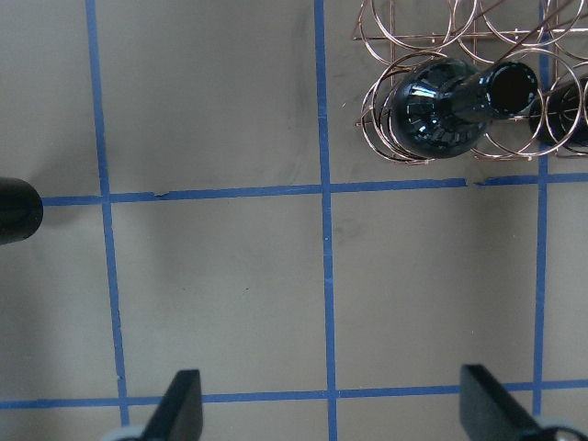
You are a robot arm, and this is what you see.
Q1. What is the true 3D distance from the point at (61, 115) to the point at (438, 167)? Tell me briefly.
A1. Around 41.7 cm.

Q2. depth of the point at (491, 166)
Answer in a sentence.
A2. The camera is 46.4 cm from the point at (491, 166).

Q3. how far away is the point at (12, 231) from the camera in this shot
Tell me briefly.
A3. 39.9 cm or so.

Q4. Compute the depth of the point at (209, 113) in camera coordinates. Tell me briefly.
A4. 46.2 cm, roughly.

